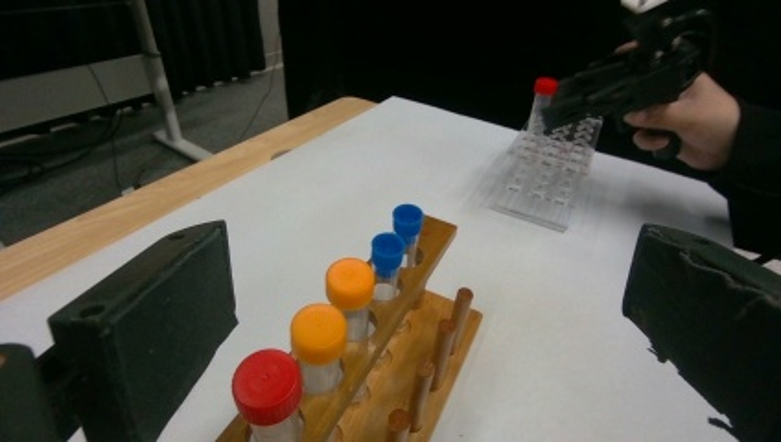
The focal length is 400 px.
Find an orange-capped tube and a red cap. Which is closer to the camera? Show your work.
Orange-capped tube: at (317, 325), depth ≈ 14.7 cm
Red cap: at (268, 376), depth ≈ 12.5 cm
Comparison: 12.5 < 14.7
Closer to the camera: red cap
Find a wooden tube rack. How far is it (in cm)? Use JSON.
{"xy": [395, 367], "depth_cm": 26.1}
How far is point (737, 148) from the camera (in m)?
0.38
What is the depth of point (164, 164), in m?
1.66
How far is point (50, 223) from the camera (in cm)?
132.3
